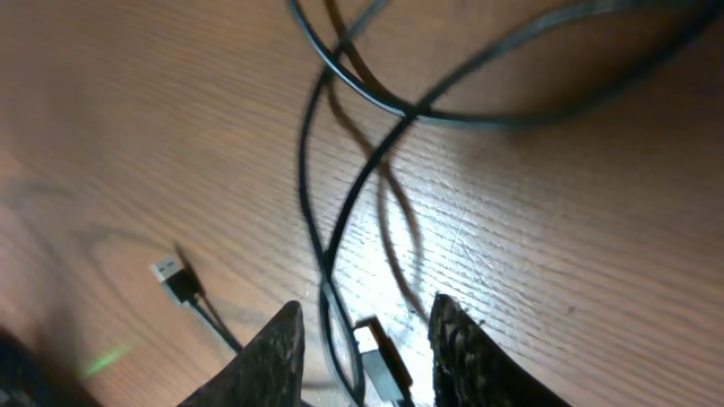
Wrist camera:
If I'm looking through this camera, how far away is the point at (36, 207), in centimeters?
28.1 centimeters
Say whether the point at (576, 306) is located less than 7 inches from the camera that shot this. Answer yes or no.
Yes
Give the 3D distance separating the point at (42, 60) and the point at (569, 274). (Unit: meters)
0.324 meters
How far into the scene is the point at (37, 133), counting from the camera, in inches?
10.1 inches
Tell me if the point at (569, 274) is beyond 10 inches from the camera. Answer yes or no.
No
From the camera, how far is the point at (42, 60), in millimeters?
236 millimeters
